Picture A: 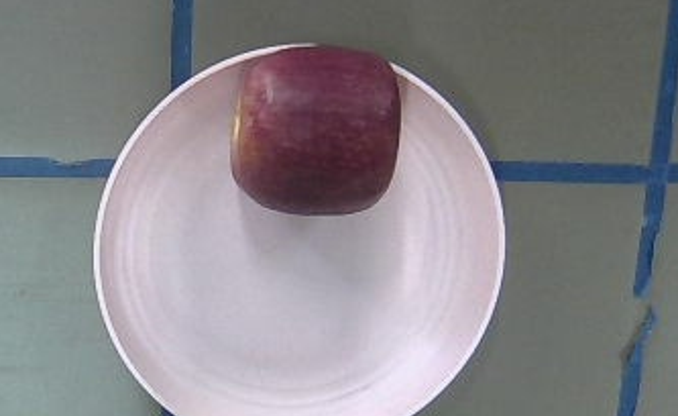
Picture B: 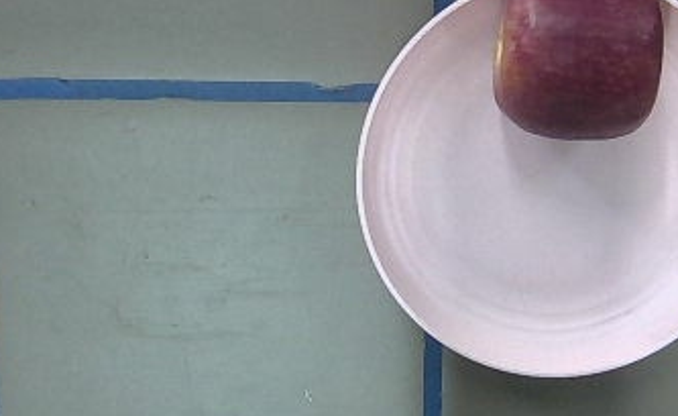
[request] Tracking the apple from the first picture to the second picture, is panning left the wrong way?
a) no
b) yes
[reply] b
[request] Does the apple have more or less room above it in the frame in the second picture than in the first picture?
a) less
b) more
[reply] a
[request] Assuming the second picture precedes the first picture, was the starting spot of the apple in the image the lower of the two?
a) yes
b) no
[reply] b
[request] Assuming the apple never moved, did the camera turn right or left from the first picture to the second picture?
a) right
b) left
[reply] b
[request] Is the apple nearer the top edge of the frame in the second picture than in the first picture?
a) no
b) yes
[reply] b
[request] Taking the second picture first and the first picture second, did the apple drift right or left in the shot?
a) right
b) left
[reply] b
